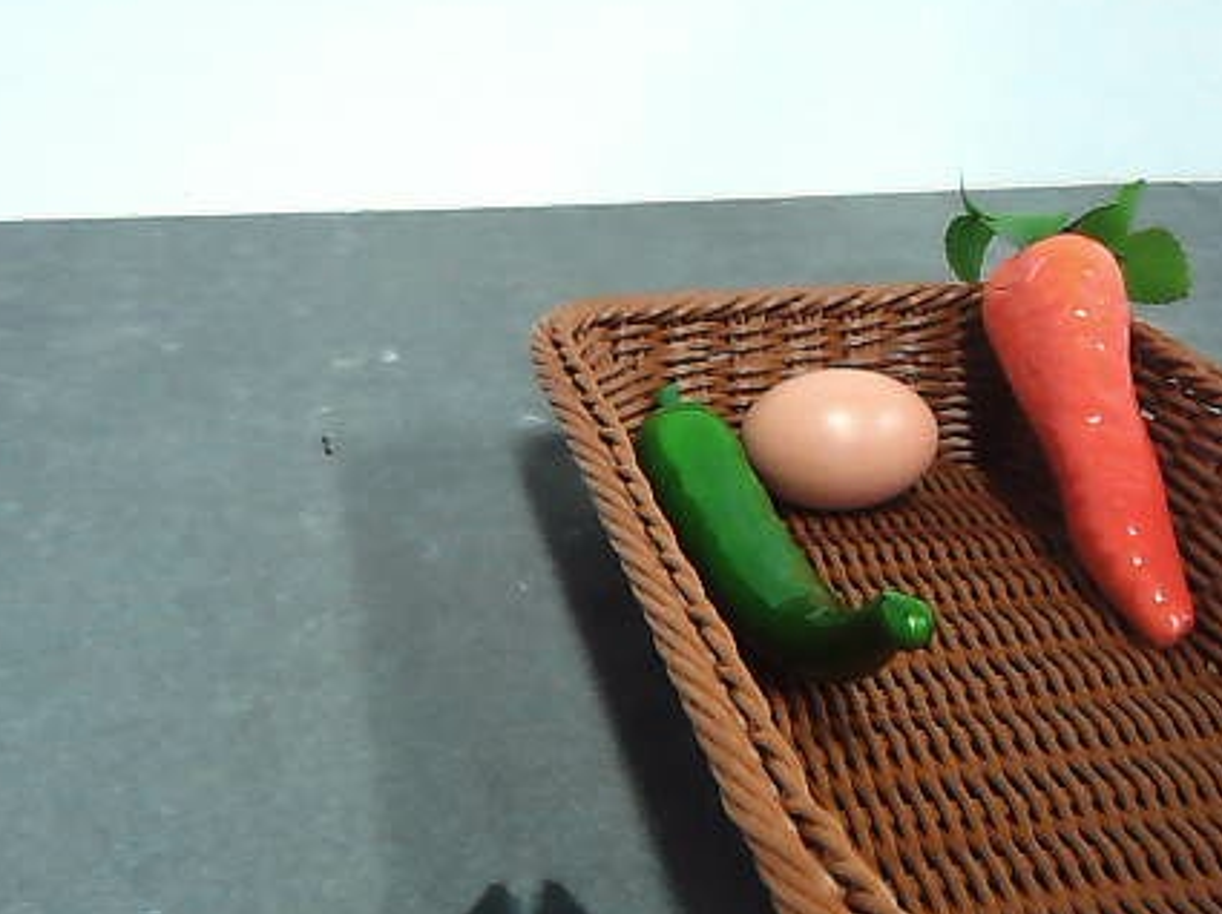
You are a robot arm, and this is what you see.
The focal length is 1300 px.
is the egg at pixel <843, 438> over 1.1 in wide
Yep
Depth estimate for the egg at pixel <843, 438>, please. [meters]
0.387
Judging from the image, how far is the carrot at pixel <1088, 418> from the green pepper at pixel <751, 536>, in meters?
0.111
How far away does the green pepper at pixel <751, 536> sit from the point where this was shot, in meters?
0.345
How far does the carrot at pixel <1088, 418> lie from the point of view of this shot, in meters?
0.375
